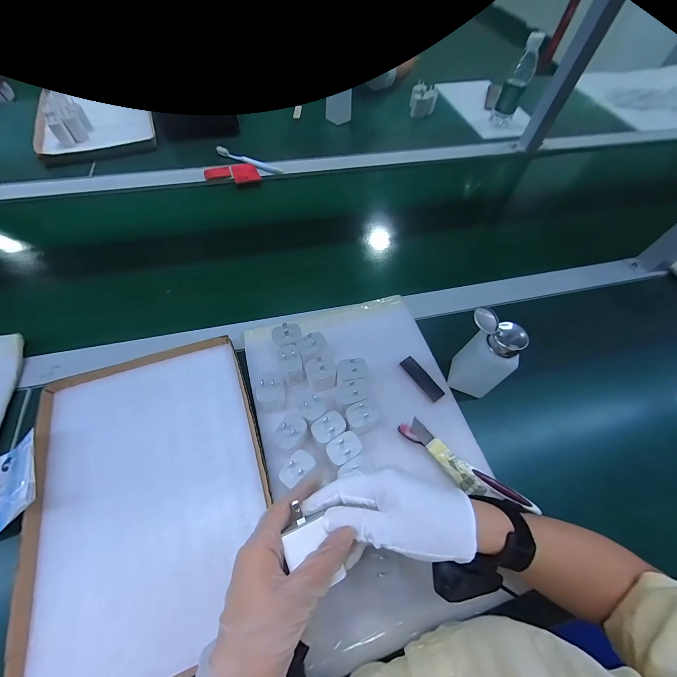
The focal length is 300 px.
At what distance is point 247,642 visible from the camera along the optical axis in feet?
0.636

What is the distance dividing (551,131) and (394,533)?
141.8 cm

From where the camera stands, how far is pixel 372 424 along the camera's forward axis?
41.0cm

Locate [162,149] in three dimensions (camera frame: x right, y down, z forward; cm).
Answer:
(-43.7, -46.8, 73.7)

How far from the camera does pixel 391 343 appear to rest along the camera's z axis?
1.511 feet

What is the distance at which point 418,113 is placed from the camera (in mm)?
873

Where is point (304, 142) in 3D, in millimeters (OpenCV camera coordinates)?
(-100, -565, 859)

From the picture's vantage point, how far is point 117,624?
0.964ft

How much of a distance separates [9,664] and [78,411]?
24.2cm

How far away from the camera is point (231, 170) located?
2.279 ft

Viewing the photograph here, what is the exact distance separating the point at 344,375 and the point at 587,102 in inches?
49.04

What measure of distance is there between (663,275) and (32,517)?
41.41 inches

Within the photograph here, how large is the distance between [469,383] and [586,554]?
233 millimetres

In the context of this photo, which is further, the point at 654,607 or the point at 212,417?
the point at 212,417

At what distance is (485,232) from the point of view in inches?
40.73

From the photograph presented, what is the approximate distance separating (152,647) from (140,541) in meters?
0.094

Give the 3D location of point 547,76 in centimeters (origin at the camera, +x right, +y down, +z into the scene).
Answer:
(49.5, -62.1, 70.6)

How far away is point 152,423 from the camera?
1.307 feet

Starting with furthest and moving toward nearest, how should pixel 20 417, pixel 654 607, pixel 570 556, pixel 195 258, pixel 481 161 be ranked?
1. pixel 481 161
2. pixel 195 258
3. pixel 20 417
4. pixel 570 556
5. pixel 654 607

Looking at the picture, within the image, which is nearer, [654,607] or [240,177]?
[654,607]

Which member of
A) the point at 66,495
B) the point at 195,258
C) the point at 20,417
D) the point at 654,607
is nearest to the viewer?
the point at 654,607

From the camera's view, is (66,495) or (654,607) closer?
(654,607)

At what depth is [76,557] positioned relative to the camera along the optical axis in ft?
1.032
